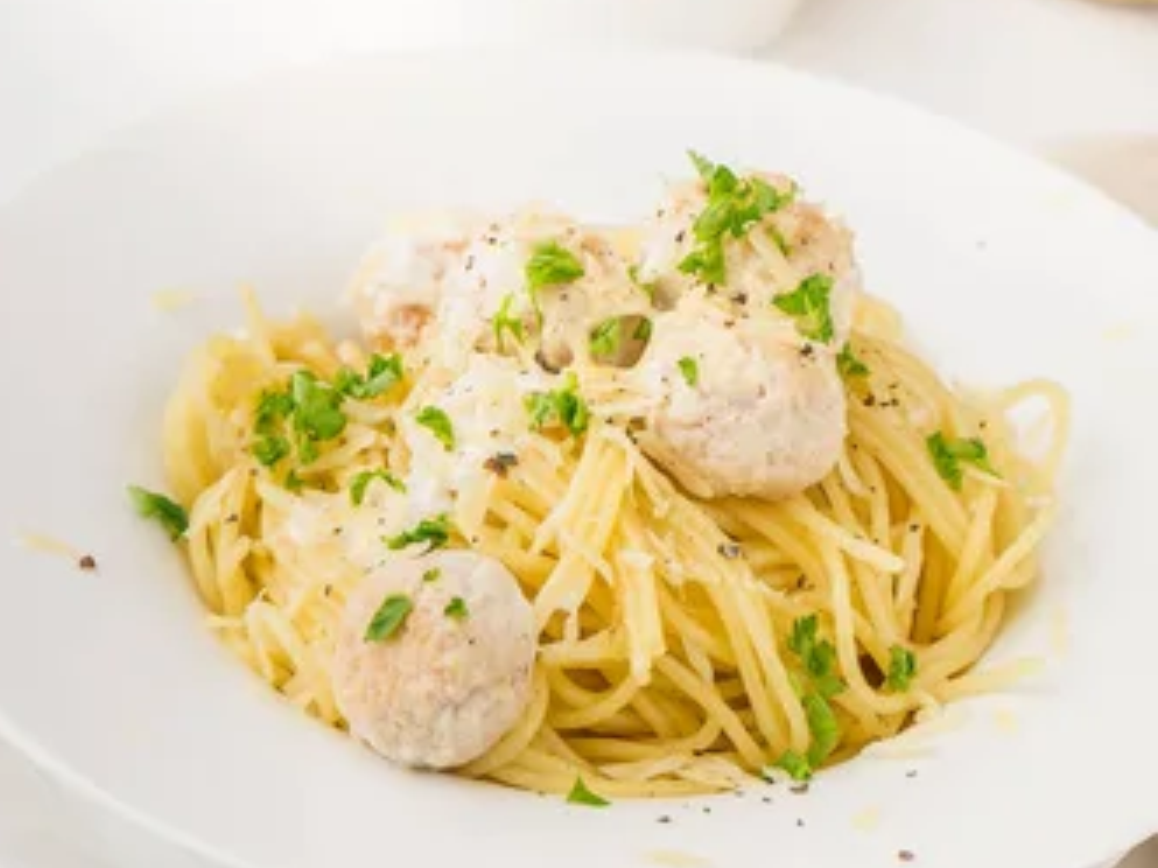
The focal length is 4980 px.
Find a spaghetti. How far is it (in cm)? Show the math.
Position in the image: (634, 558)
Opposite edges: (187, 509), (1012, 600)
Size in the image = √((1012 − 187)² + (600 − 509)²) = 830 px
Physical size ≈ 15.1 cm
Depth = focal length × physical size / size in the image = 4980 × 15.1 / 830 = 90.6 cm
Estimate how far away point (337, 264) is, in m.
0.99
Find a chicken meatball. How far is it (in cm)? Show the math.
Position in the image: (753, 246)
Opposite edges: (648, 222), (858, 274)
Size in the image = √((858 − 648)² + (274 − 222)²) = 216 px
Physical size ≈ 4.0 cm
Depth = focal length × physical size / size in the image = 4980 × 4.0 / 216 = 92.2 cm
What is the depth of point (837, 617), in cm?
90.3
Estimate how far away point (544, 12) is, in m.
1.12
